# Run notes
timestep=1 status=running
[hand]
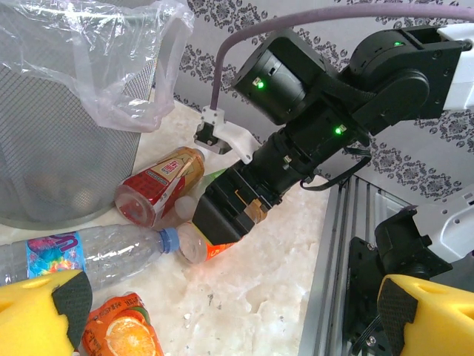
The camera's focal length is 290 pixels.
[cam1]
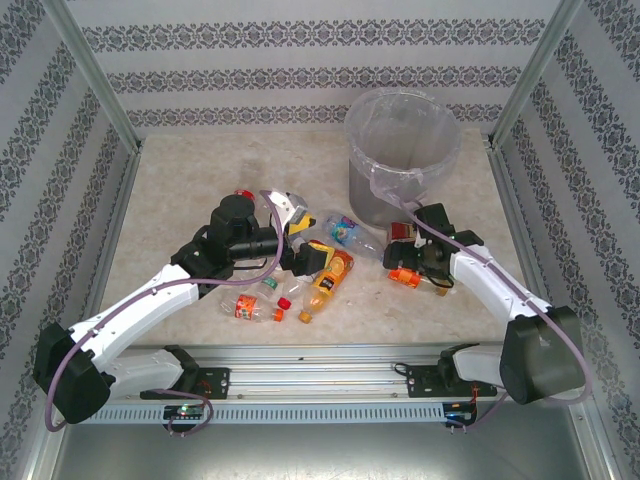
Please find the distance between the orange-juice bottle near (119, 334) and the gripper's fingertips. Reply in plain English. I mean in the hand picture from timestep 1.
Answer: The gap from the gripper tips to the orange-juice bottle near (119, 334) is around 0.223 m.
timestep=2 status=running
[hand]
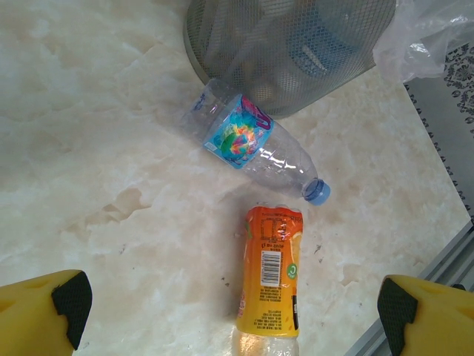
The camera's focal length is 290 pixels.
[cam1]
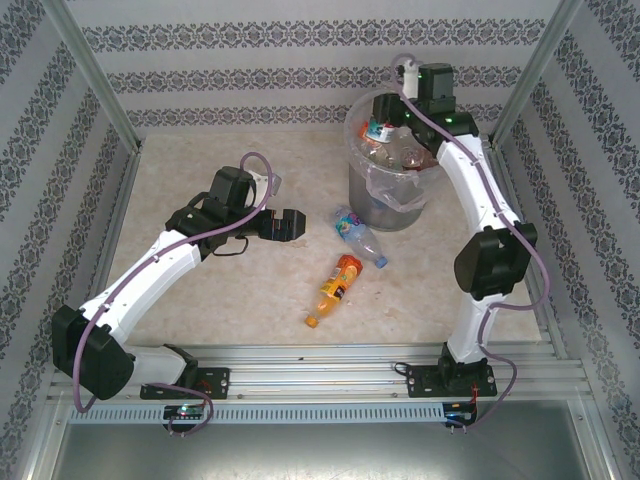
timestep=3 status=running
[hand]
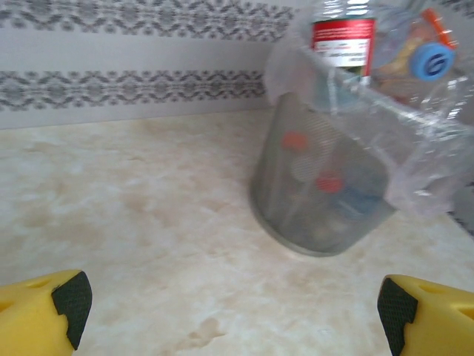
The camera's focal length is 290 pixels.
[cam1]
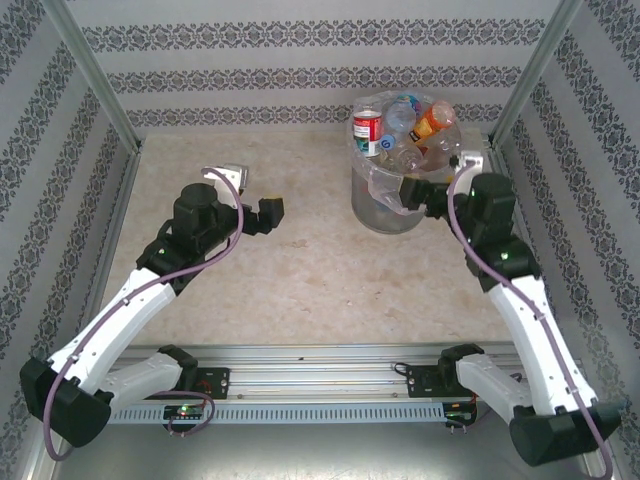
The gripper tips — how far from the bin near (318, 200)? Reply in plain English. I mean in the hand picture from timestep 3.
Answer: Straight-line range from the fingertips to the bin near (318, 200): 0.312 m.
